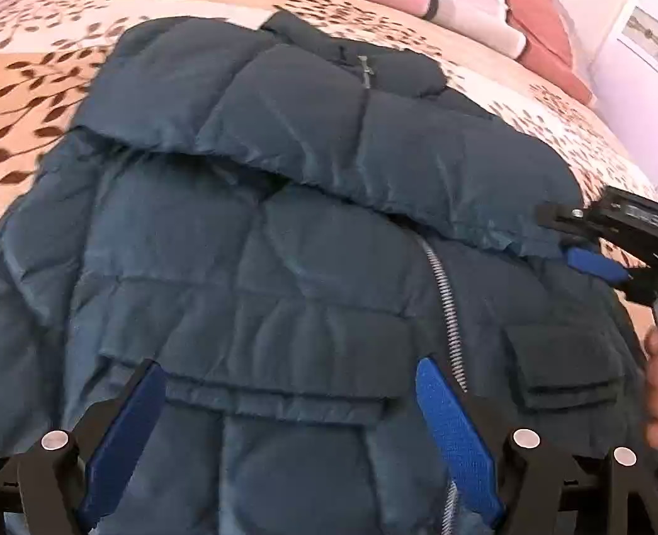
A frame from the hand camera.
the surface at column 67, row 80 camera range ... 28.3 cm.
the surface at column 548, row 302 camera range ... 25.6 cm.
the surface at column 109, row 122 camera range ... 20.0 cm.
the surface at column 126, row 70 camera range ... 21.7 cm.
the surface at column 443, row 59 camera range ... 63.3 cm.
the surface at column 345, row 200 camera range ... 24.4 cm.
